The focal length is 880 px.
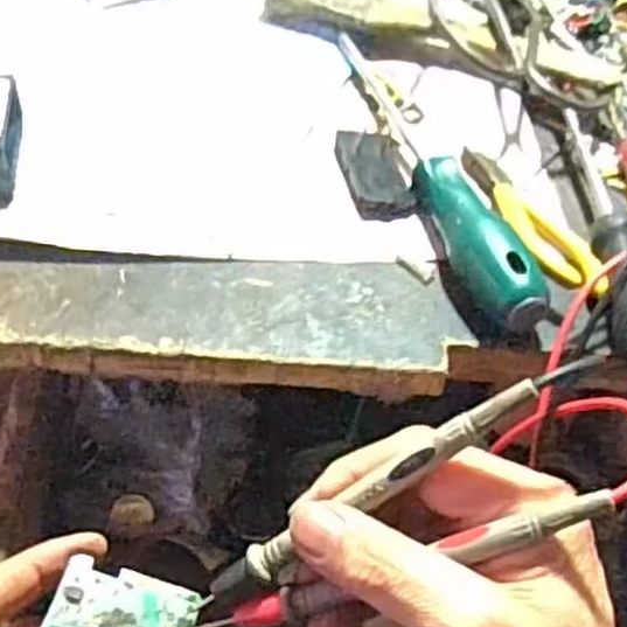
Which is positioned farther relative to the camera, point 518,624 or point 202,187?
point 202,187

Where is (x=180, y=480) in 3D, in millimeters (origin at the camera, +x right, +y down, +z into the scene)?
(-65, 81, 423)

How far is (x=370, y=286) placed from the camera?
0.368m

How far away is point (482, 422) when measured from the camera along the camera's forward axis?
0.268 metres

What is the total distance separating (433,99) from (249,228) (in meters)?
0.139

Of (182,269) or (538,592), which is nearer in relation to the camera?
(538,592)

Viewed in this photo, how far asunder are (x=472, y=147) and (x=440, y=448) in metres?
0.208

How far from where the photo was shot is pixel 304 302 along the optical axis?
357 millimetres

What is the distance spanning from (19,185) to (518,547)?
0.834 feet

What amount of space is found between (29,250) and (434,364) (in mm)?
171

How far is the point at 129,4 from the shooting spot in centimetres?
47.5

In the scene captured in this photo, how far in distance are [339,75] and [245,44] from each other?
53 millimetres

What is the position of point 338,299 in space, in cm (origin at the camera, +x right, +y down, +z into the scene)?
(1.0, -0.5, 36.1)

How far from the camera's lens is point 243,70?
0.457 metres

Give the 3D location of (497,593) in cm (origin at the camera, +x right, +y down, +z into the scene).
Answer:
(5.6, 8.5, 26.3)

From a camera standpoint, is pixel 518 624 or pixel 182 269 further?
pixel 182 269

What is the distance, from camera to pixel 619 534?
487mm

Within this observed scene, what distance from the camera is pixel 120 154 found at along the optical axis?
402mm

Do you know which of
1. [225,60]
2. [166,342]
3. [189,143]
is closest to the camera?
[166,342]

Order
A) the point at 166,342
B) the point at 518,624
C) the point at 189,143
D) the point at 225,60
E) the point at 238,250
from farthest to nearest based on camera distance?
1. the point at 225,60
2. the point at 189,143
3. the point at 238,250
4. the point at 166,342
5. the point at 518,624

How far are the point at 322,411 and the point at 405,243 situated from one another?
4.72 inches

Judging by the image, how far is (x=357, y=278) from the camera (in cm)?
37.0

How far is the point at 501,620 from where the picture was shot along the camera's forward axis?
25.4cm
